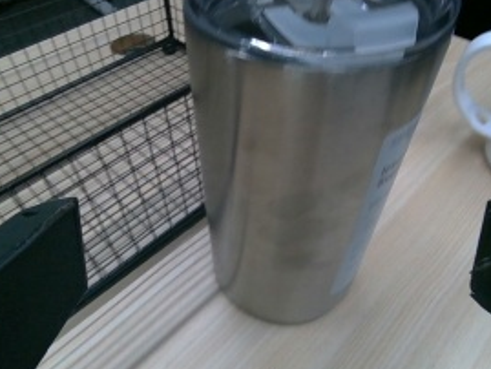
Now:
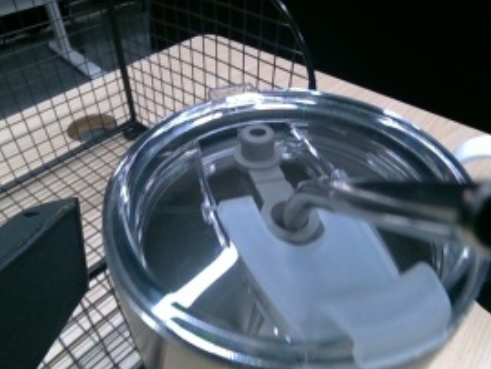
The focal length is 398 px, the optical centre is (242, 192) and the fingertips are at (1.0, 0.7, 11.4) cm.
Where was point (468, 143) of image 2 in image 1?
[477, 38]
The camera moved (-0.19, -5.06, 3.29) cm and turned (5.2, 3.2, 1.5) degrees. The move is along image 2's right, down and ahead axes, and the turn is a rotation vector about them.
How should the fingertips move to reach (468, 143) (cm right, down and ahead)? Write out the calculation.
Match in image 1: (477, 38)
Lens distortion: small
Corrected for the turn = (477, 38) rotated by (-5.2, -3.2, -1.5) degrees = (438, 77)
Parallax in y = 77 - 143 = -66 px
Pixels from centre = 77 - 192 = -115 px
Depth = (focal length * move down - pixels from centre * move ahead) / parallax = (398 * (-5.06) - (-115) * 3.29) / (-66) = (-2013.88 - (-378.35)) / (-66) = -1635.53 / (-66) = 24.8 cm
Right of the camera = (x - centre x) * depth / focal length = (468 - 242) * 24.8 / 398 = 14.1 cm
Down from the camera = (y - centre y) * depth / focal length = (143 - 192) * 24.8 / 398 = -3.1 cm
Offset = (right, down, depth) - fingertips = (14.1, -3.1, 24.8) - (1.0, 0.7, 11.4) = (13.1, -3.8, 13.4) cm
Would closing now pinch that exact spot? no
